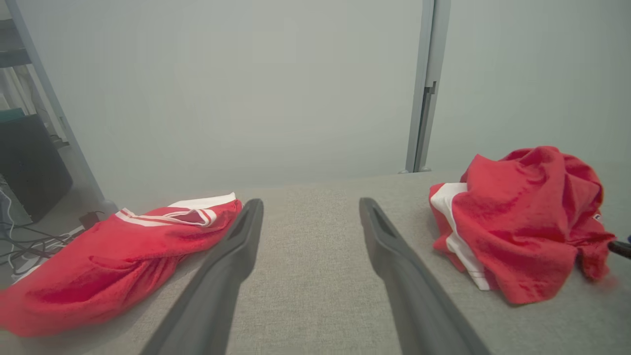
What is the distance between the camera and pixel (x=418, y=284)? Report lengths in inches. It's 2.5 in away.
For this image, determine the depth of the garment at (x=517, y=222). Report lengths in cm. Its depth is about 21.8 cm.
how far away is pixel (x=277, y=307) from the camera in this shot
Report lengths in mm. About 223 mm.
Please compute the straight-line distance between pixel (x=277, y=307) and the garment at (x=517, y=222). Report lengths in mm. That's roughly 233 mm.
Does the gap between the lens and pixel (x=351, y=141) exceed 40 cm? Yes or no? yes
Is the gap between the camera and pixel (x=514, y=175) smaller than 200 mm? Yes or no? no
